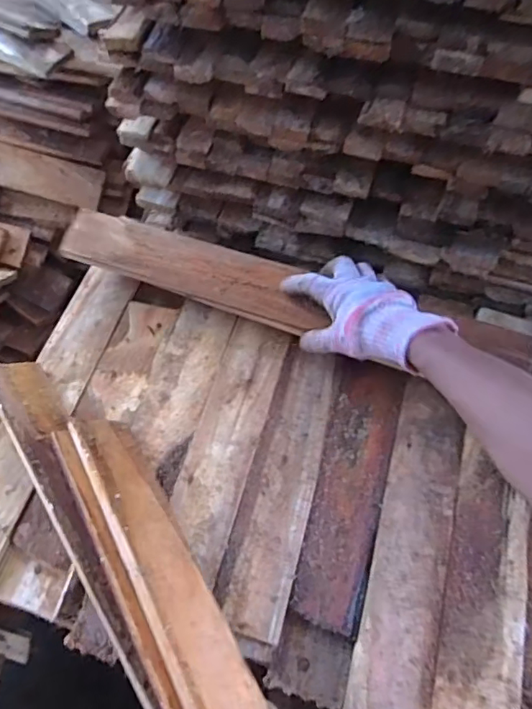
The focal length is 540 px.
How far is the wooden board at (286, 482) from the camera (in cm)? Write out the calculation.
Endpoints: (317, 357), (246, 639)
Physical size ≈ 30.9 cm
Size in the image = √((317 - 246)² + (639 - 357)²) = 291 px
Depth = focal length × physical size / size in the image = 540 × 30.9 / 291 = 57.3 cm
